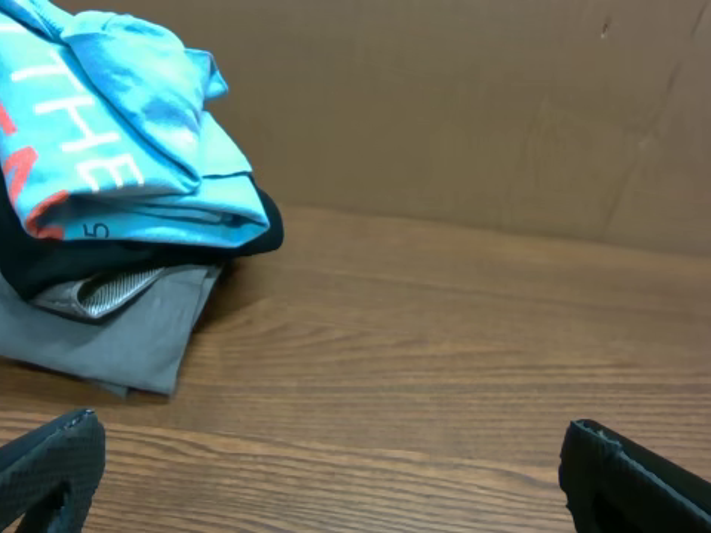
Q1. Give me the range from the camera to the spot at pixel (442,286).
A1. about 0.491 m

Q2. The spot at pixel (397,324) vs the spot at pixel (491,264), which is nearer the lens?
A2. the spot at pixel (397,324)

Q3. From the camera, how far is the spot at pixel (394,213)?
A3. about 0.626 m

